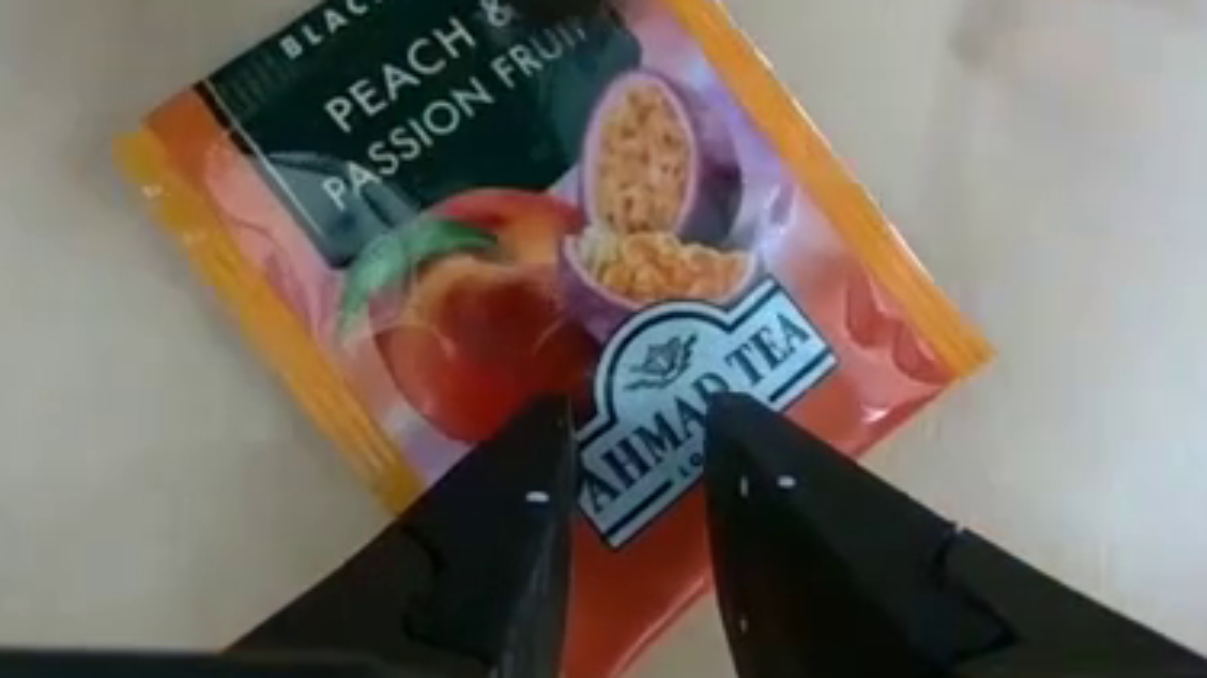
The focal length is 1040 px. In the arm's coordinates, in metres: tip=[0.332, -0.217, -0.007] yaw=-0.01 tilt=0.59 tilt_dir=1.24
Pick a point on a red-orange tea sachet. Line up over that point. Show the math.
Red-orange tea sachet: pixel (547, 265)
Going straight down, the gripper lands at: (602, 438)
Error right in the image ~ -0.007 m
Error up in the image ~ 0.017 m
Image right, in the arm's axes = (cos(yaw), sin(yaw)) = (cos(-0.01), sin(-0.01)) = (1.000, -0.010)
Image up, in the arm's axes = (-sin(yaw), cos(yaw)) = (0.010, 1.000)
Move = error right * image right + error up * image up = -0.007 * (1.000, -0.010) + 0.017 * (0.010, 1.000) = (-0.007, 0.017) m
Target = tip + move = (0.332, -0.217) + (-0.007, 0.017) = (0.325, -0.200) m
Length of the move = sqrt((-0.007)**2 + 0.017**2) = 0.018 m
Lined up before moving (within 0.02 m)? 0.018 < 0.02, so yes
